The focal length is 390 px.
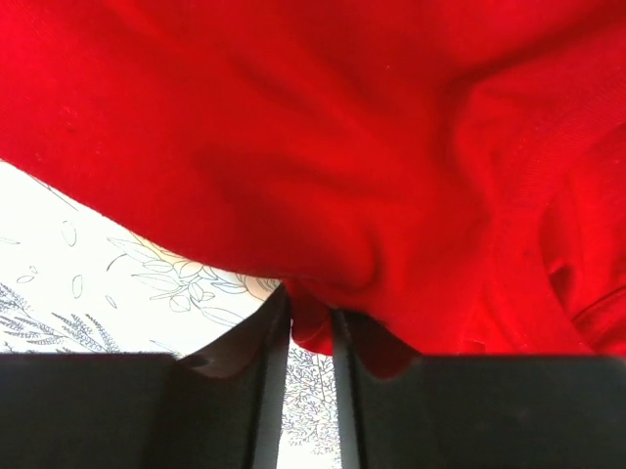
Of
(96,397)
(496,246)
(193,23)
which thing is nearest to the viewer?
(96,397)

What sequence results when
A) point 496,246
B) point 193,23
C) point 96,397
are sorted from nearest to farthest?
point 96,397
point 193,23
point 496,246

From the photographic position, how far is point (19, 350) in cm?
16.7

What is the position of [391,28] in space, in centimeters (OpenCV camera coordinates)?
(2.2, -5.9, 10.7)

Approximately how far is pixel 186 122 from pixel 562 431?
109 millimetres

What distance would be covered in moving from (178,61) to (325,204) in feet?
0.196

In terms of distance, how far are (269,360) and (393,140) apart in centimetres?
8.1

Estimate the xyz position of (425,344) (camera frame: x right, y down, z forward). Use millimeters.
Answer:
(44, 41, 150)

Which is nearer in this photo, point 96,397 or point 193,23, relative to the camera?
point 96,397

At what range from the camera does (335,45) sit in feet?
0.356

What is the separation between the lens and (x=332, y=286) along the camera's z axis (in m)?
0.135

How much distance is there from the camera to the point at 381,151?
128 mm

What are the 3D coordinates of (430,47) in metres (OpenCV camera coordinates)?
(0.034, -0.056, 0.111)

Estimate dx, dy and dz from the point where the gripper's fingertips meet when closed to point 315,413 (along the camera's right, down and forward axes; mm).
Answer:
(2, 70, 45)

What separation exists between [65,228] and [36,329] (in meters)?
0.057

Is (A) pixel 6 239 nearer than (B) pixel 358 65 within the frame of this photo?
No

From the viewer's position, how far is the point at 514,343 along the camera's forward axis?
164mm

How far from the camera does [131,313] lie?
6.17 inches

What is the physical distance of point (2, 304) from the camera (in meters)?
0.153

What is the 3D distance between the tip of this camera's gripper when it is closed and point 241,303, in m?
0.029

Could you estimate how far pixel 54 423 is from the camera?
30mm

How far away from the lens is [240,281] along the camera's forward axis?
149 millimetres

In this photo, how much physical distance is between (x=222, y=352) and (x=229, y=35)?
8.2 cm

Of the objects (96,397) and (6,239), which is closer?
(96,397)

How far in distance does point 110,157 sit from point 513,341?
0.168 m

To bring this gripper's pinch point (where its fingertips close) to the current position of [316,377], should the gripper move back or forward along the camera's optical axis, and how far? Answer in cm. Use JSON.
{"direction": "forward", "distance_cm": 3.1}

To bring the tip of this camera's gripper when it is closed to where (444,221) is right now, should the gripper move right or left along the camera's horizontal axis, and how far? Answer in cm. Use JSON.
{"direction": "right", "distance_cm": 5.0}
